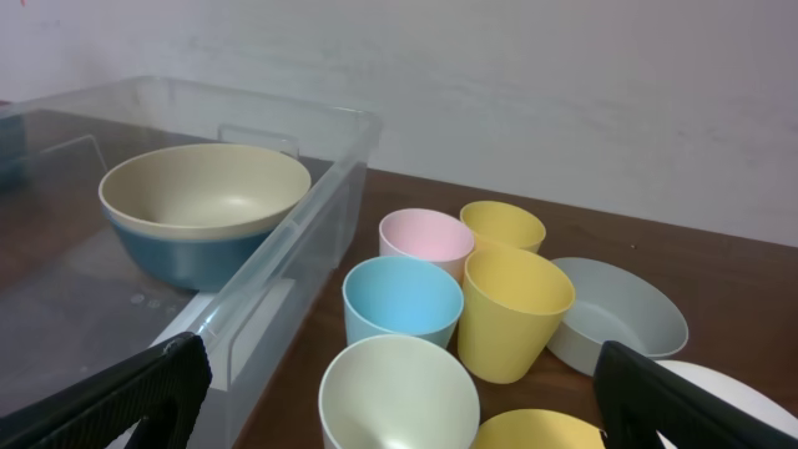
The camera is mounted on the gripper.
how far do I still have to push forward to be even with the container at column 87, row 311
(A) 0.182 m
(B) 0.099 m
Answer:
(A)
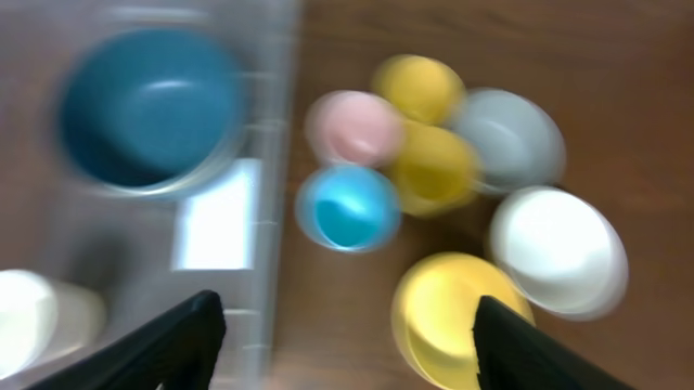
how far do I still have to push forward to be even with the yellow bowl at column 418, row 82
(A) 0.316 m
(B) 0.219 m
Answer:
(A)
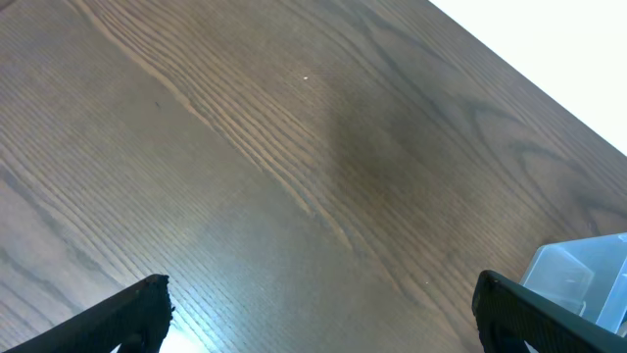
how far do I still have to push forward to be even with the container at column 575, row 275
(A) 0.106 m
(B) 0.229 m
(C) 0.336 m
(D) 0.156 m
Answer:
(B)
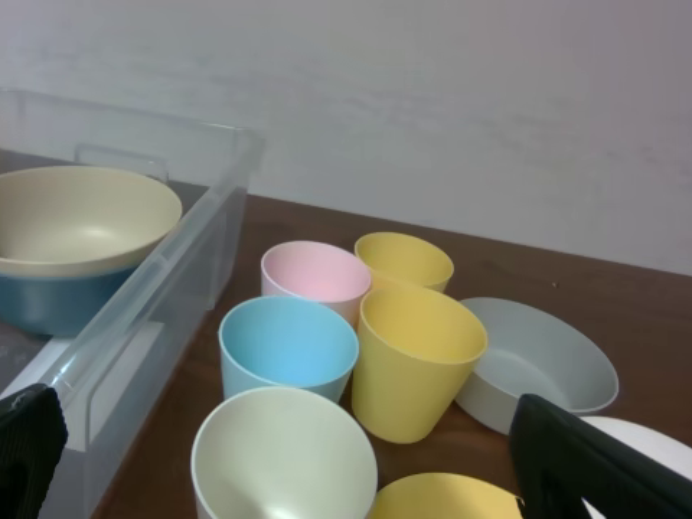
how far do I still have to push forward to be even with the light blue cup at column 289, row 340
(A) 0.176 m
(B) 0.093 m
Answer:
(A)
